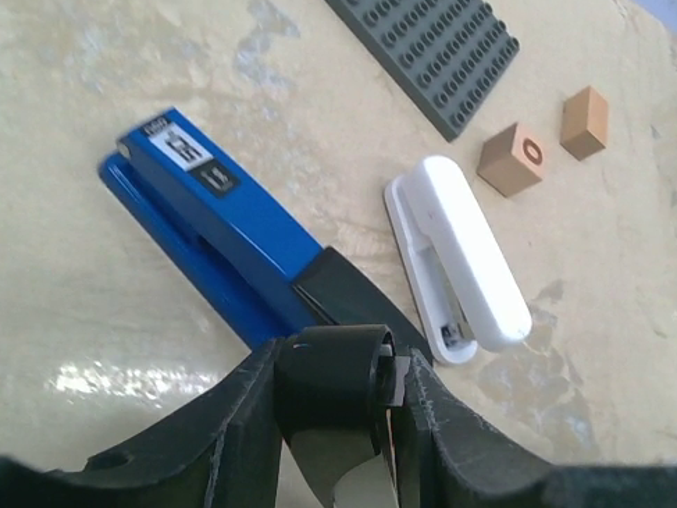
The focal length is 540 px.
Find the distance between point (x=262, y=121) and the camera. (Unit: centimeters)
27.2
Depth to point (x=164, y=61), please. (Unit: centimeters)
25.4
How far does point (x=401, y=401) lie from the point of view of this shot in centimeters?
12.0
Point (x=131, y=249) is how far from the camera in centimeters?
22.0
